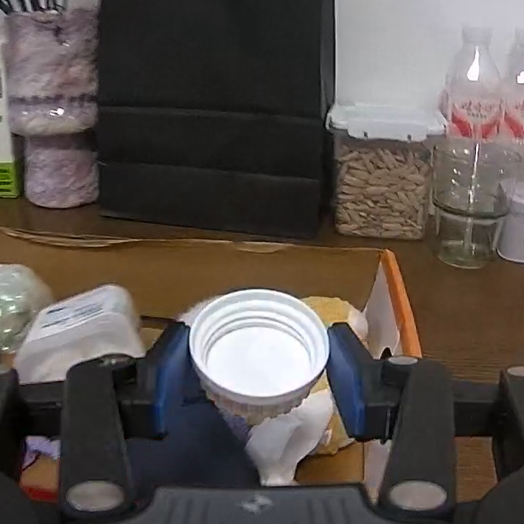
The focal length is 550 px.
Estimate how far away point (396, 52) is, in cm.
60.9
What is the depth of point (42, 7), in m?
0.58
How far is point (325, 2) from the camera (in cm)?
50.8
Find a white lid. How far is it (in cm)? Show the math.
Position in the image: (366, 121)
Edge pixels: (328, 119), (445, 125)
Apparent span = √((445 − 328)² + (125 − 119)²) = 117 px
Actual span ≈ 12.1 cm
Depth = focal length × actual span / apparent span = 550 × 12.1 / 117 = 56.9 cm
